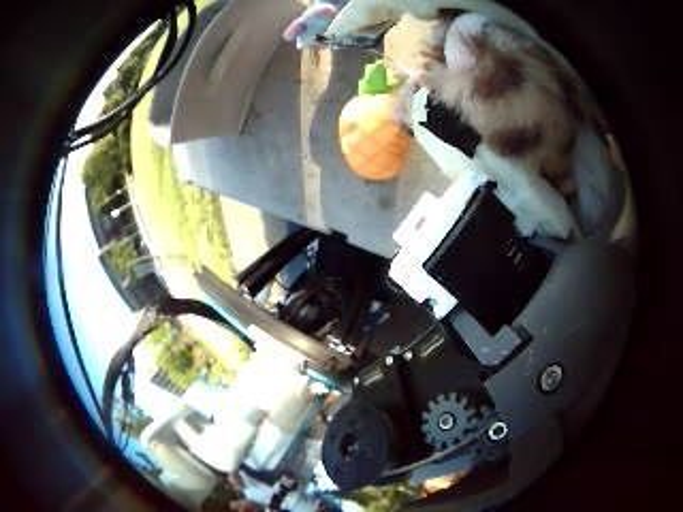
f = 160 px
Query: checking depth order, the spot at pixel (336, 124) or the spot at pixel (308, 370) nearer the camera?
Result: spot at pixel (336, 124)
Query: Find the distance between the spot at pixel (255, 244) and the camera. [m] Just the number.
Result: 1.381
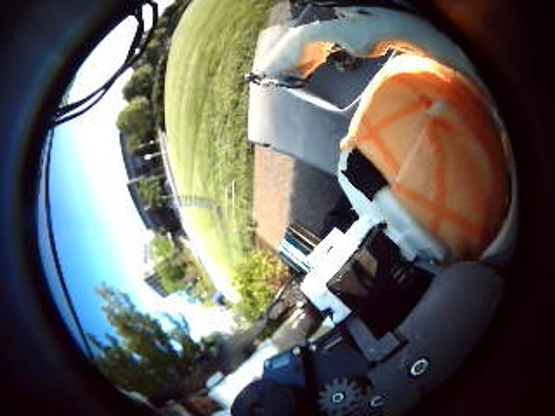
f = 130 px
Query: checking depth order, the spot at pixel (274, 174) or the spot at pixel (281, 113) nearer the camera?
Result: spot at pixel (281, 113)
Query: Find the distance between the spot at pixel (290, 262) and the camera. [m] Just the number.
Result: 0.466
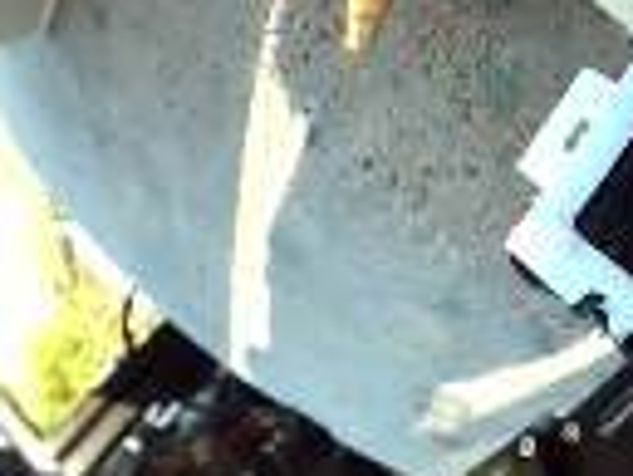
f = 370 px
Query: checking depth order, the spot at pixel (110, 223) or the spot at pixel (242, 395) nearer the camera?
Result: spot at pixel (110, 223)
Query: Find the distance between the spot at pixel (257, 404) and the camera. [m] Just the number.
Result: 0.477
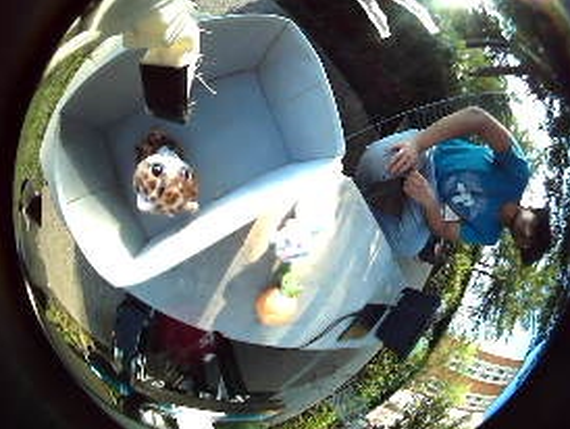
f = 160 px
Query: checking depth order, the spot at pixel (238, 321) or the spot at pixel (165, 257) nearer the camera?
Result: spot at pixel (165, 257)
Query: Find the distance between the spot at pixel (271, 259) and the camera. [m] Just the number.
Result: 0.372
